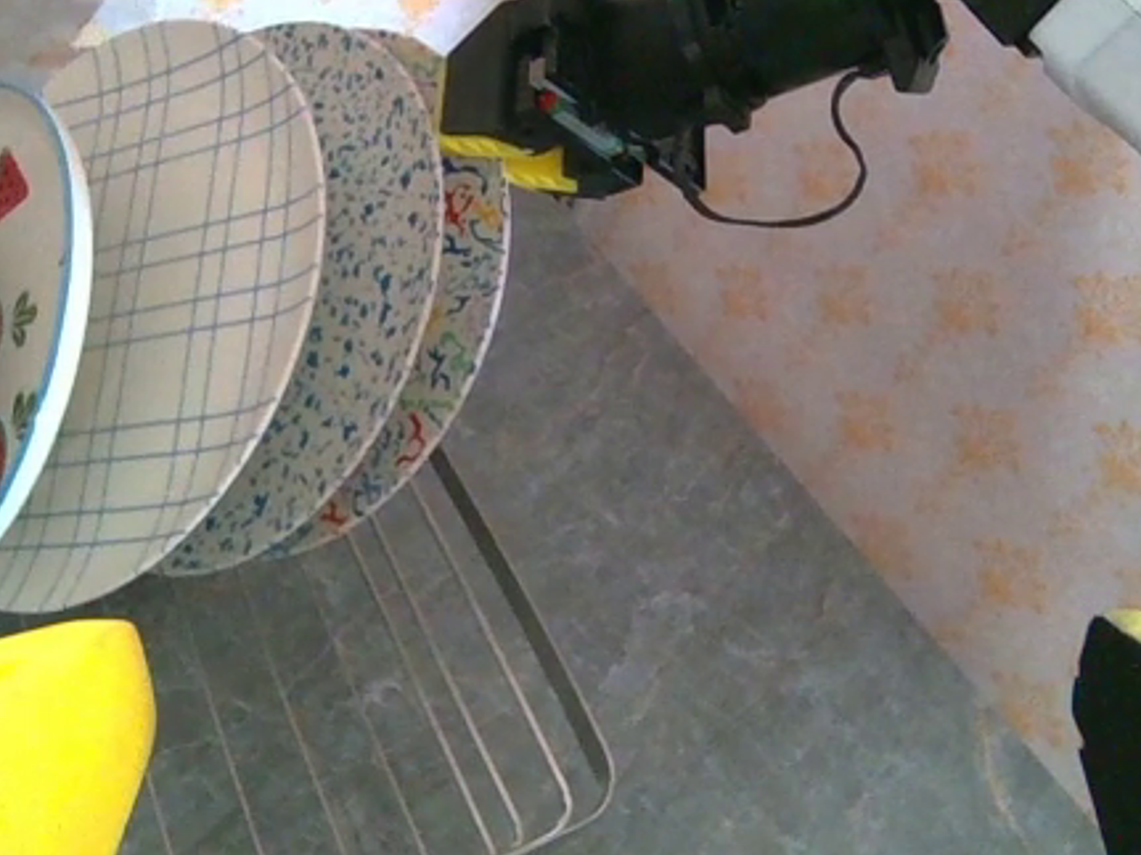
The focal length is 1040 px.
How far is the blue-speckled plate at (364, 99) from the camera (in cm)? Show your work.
Real size ≈ 21.7 cm
Edge pixels: (275, 543), (370, 38)
Apparent size = sqrt((370 - 275)^2 + (543 - 38)^2) = 514 px
Depth = focal length * real size / apparent size = 1040 * 21.7 / 514 = 43.9 cm
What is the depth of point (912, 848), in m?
0.551
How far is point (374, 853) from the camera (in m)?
0.438
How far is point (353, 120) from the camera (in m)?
0.459
